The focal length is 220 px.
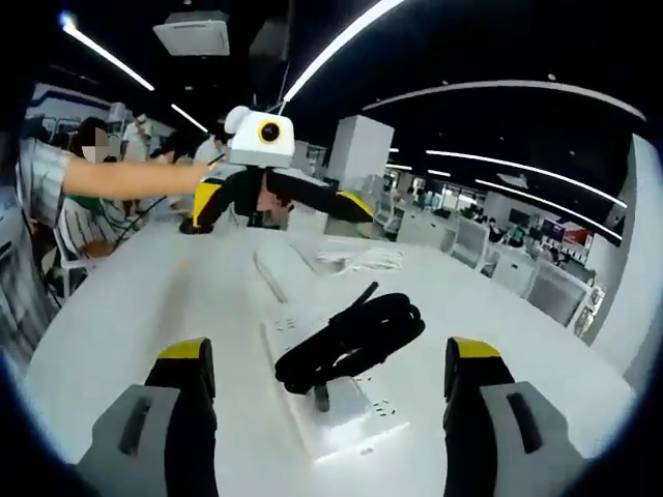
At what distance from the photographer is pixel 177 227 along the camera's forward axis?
1.697 feet

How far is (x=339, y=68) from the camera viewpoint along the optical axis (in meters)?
2.655

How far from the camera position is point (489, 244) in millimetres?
1884

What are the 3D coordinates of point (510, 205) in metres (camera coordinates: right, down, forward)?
(3.633, -0.844, 3.246)

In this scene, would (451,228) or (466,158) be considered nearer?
(451,228)

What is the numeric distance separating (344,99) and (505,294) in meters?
4.538

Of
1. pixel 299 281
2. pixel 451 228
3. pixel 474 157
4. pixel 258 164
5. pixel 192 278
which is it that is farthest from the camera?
pixel 474 157

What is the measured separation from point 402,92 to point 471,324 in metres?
3.780

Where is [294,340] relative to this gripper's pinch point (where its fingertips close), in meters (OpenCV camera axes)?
(-0.051, 0.049, 0.100)

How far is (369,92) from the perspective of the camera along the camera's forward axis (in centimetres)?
319.5

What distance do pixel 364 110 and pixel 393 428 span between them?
4.993 m

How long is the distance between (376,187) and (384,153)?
1029 mm

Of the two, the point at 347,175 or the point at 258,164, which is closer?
the point at 258,164

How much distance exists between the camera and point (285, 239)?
0.626 m

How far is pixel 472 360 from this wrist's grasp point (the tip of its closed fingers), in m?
0.076

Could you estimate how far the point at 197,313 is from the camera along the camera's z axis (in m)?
0.251

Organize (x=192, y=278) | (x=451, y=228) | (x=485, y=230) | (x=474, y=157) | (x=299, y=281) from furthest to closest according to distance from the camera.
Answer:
(x=474, y=157)
(x=451, y=228)
(x=485, y=230)
(x=299, y=281)
(x=192, y=278)

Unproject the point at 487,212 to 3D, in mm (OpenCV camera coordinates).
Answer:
(3297, -724, 3685)

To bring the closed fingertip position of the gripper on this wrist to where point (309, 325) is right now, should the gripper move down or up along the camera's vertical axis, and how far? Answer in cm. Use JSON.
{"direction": "down", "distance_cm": 4.1}

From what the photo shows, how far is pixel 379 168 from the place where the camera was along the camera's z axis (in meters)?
4.236

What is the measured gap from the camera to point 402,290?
1.549 feet

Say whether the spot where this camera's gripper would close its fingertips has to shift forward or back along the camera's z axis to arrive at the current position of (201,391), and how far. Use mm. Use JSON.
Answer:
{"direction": "back", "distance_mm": 69}

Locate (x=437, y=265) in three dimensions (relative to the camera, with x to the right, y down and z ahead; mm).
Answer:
(393, 67, 730)

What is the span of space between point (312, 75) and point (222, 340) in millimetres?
3639

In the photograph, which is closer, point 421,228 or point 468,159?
point 421,228

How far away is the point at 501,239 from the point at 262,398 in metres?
3.130

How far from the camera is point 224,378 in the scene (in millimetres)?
175
